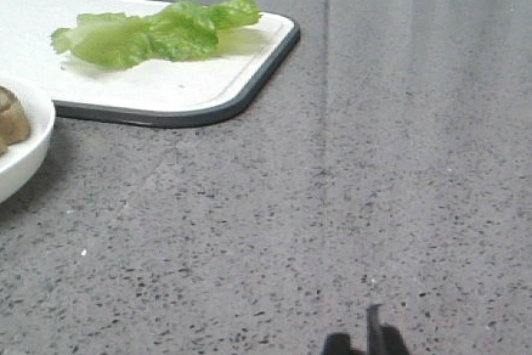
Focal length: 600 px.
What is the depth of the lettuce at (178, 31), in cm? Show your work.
Actual span: about 14.2 cm
Endpoints: (54, 48), (258, 21)
Span in pixels = sqrt((258 - 54)^2 + (48 - 21)^2) = 206 px
Distance = focal length * actual span / span in pixels = 600 * 14.2 / 206 = 41.4 cm
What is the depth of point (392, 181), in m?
0.305
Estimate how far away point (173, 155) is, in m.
0.314
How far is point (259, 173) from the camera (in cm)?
30.3
